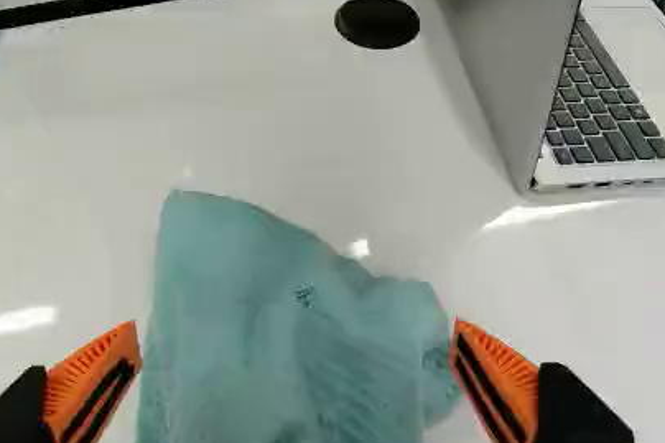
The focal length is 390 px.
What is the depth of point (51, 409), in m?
0.121
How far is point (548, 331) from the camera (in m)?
0.266
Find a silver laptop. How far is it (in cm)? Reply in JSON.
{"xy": [595, 96], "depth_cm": 34.5}
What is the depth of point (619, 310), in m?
0.271
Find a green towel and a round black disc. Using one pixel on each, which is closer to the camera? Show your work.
Green towel: at (295, 381), depth: about 18.7 cm
Round black disc: at (371, 22), depth: about 41.4 cm
Depths: 18.7 < 41.4
Answer: green towel
